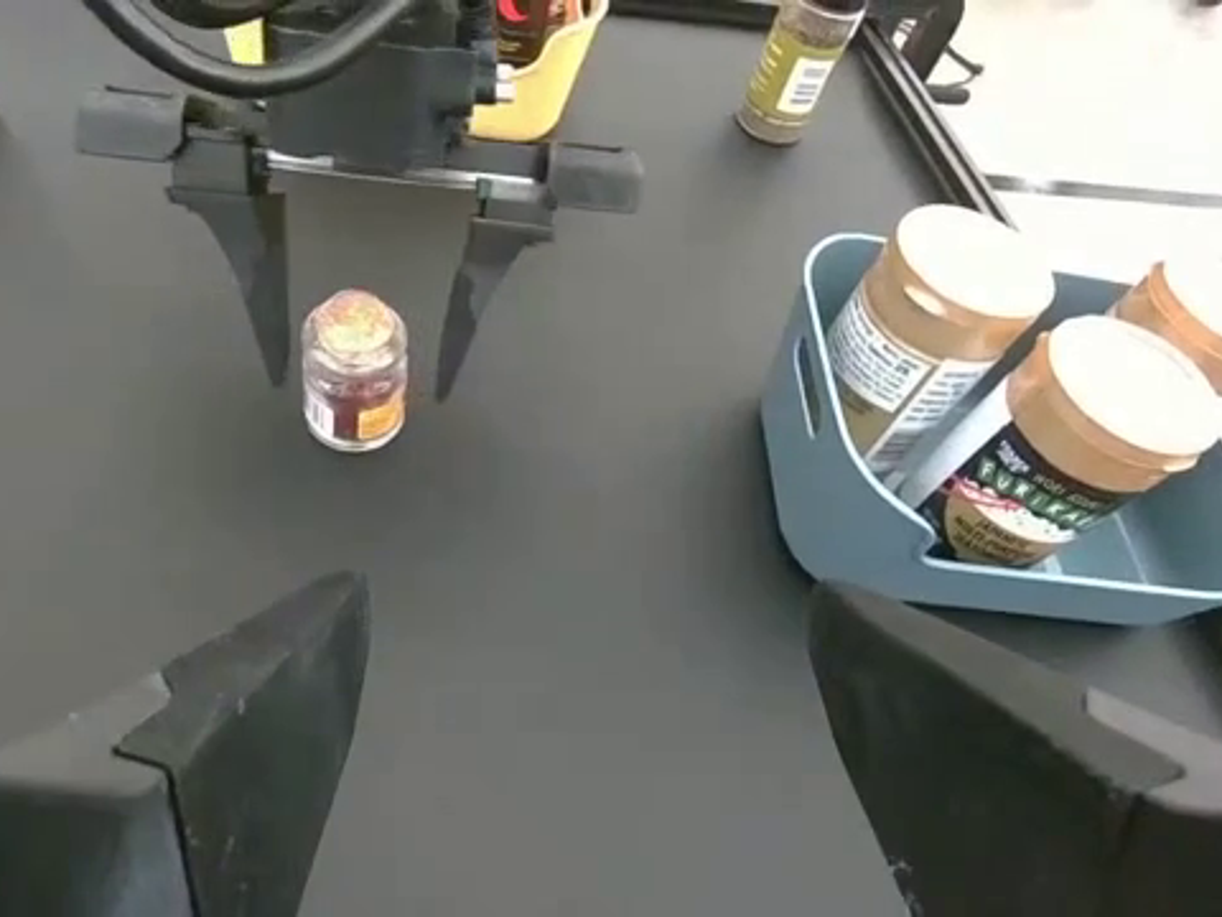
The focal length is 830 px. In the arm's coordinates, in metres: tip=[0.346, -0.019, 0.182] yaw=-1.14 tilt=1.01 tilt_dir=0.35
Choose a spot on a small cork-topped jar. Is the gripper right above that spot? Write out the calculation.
Small cork-topped jar: pixel (350, 375)
Going straight down, the gripper lands at: (484, 878)
Offset right in the picture ≈ -0.058 m
Offset up in the picture ≈ 0.156 m
Picture right, in the arm's axes = (cos(yaw), sin(yaw)) = (cos(-1.14), sin(-1.14)) = (0.418, -0.909)
Picture up, in the arm's axes = (-sin(yaw), cos(yaw)) = (0.909, 0.418)
Move = offset right · picture right + offset up · picture up = -0.058 · (0.418, -0.909) + 0.156 · (0.909, 0.418) = (0.118, 0.118) m
Goal = tip + move = (0.346, -0.019) + (0.118, 0.118) = (0.464, 0.099) m
Length of the move = √(0.118² + 0.118²) = 0.167 m
Lined up (within 0.02 m)? 0.167 ≥ 0.02, so no
